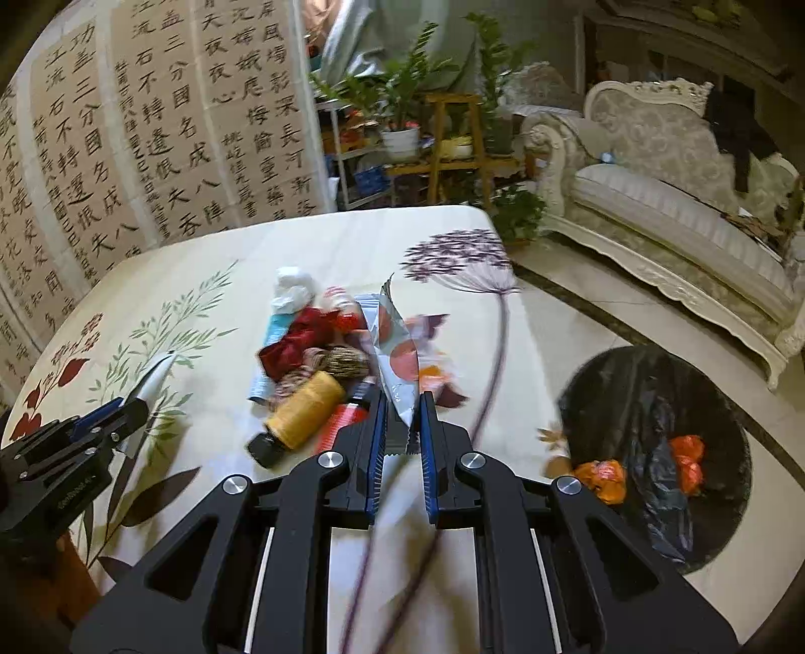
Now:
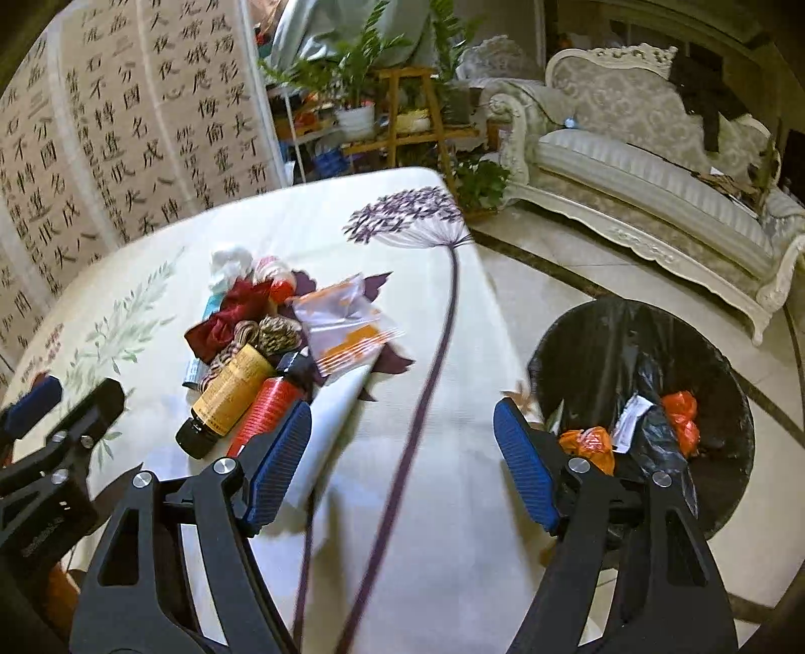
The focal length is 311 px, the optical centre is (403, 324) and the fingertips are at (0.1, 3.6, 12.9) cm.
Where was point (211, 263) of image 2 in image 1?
[275, 285]
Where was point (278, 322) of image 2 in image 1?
[350, 353]
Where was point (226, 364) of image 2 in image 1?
[299, 386]
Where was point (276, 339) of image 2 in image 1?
[347, 368]
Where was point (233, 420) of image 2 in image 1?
[304, 437]
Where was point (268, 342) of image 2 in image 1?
[338, 369]
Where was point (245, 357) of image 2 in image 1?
[320, 383]
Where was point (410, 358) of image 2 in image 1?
[463, 395]
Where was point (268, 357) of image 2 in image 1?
[340, 384]
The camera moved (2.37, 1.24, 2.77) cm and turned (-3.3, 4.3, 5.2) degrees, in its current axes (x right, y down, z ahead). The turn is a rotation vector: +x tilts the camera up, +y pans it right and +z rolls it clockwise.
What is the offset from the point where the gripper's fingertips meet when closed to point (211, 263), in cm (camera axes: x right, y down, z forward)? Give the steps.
Match in image 1: (275, 285)
Lens distortion: too large to triangulate
Estimated depth: about 21.5 cm
Right of the camera: about -15.7 cm
Down from the camera: about -5.0 cm
Offset = (right, down, depth) - fingertips = (-15.7, -5.0, 21.5) - (0.1, 3.6, 12.9) = (-15.8, -8.6, 8.6) cm
Between the fingers? no
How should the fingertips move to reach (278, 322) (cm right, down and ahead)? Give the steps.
Match in image 1: (350, 353)
Lens distortion: too large to triangulate
Estimated depth: about 17.3 cm
Right of the camera: about -7.3 cm
Down from the camera: about -0.2 cm
Offset = (right, down, depth) - fingertips = (-7.3, -0.2, 17.3) - (0.1, 3.6, 12.9) = (-7.4, -3.8, 4.4) cm
Between the fingers? no
